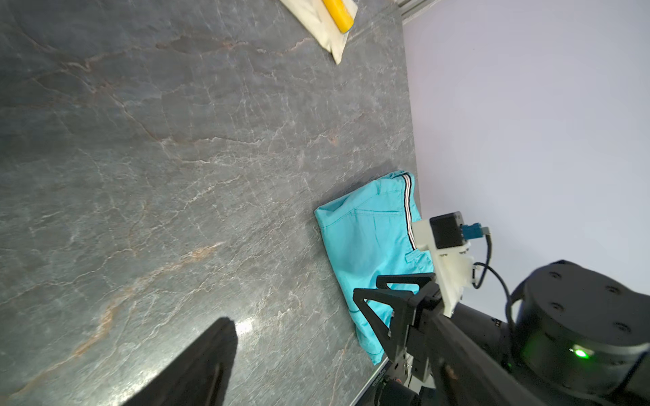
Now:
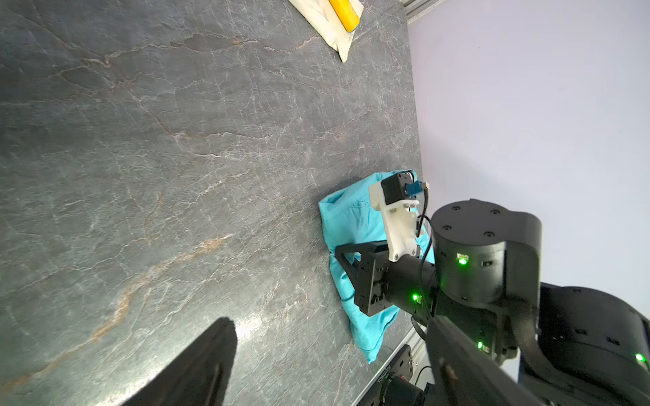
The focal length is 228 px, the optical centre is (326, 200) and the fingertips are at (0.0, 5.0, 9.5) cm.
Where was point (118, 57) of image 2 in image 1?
[99, 60]
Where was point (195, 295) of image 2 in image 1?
[183, 306]
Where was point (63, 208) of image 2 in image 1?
[40, 220]
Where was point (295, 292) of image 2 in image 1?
[288, 299]
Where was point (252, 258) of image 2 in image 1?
[243, 266]
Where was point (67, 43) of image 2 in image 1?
[43, 46]
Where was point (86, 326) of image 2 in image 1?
[67, 343]
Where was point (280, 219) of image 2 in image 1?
[273, 225]
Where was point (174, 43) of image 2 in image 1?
[160, 45]
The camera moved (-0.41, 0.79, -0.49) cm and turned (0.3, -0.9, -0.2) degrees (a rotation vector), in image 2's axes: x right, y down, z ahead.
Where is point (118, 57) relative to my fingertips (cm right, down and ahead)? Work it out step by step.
Same point in image 1: (99, 60)
Lens distortion: small
Corrected for the turn = (99, 60) rotated by (-0.3, 0.9, 0.2) degrees = (107, 63)
Shift in x = 107 - 118 = -11 px
Pixels from centre = 107 - 326 = -219 px
Depth = (focal length × move right - pixels from centre × move ahead) / shift = (228 × (-0.41) - (-219) × (-0.49)) / (-11) = (-93.48 - 107.31) / (-11) = -200.79 / (-11) = 18.3 cm
Right of the camera ≈ -16.8 cm
Down from the camera ≈ -10.8 cm
From the fingertips = (right, down, depth) - fingertips = (-16.8, -10.8, 18.3) - (0.0, 5.0, 9.5) = (-16.8, -15.8, 8.8) cm
Would closing now pinch that exact spot? no
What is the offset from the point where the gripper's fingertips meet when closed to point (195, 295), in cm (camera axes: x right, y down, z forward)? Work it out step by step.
Same point in image 1: (183, 306)
Lens distortion: small
Corrected for the turn = (183, 306) rotated by (-0.3, 0.9, 0.2) degrees = (187, 306)
Shift in y = 306 - 295 = 11 px
Pixels from centre = 306 - 200 = 106 px
Depth = (focal length × move down - pixels from centre × move ahead) / shift = (228 × 0.79 - 106 × (-0.49)) / 11 = (180.12 - (-51.94)) / 11 = 232.06 / 11 = 21.1 cm
Right of the camera ≈ -12.2 cm
Down from the camera ≈ 8.3 cm
From the fingertips = (right, down, depth) - fingertips = (-12.2, 8.3, 21.1) - (0.0, 5.0, 9.5) = (-12.2, 3.3, 11.6) cm
Would closing now pinch that exact spot? no
